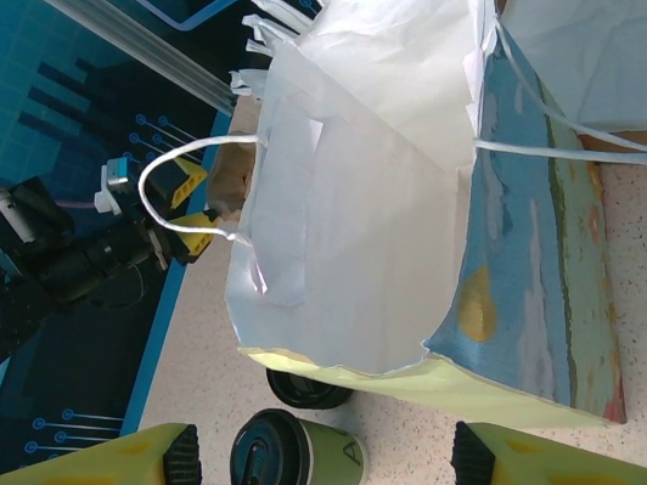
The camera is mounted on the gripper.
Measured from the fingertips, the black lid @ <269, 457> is 32.9 cm away.
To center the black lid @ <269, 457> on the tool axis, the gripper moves 4.3 cm to the left and 24.4 cm down.
